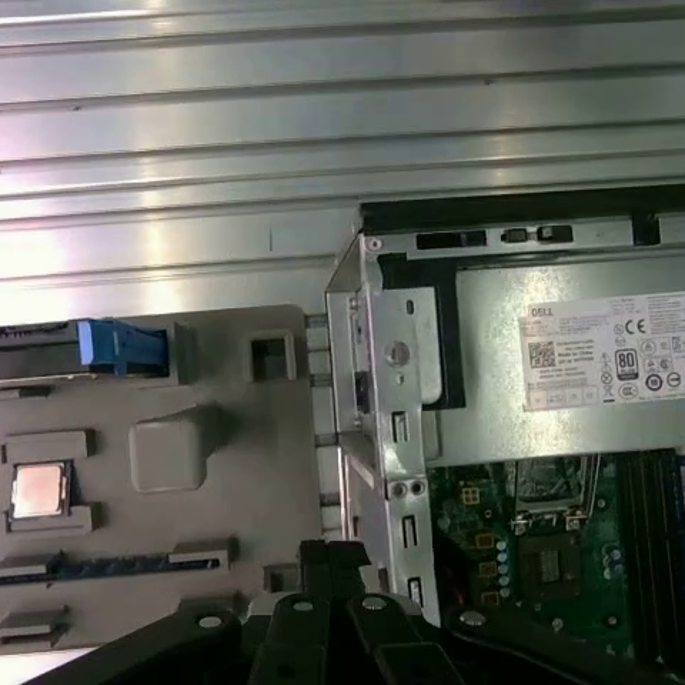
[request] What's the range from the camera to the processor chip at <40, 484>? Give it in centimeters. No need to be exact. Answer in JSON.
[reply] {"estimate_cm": 36}
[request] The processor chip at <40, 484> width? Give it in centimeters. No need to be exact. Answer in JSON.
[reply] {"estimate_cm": 3}
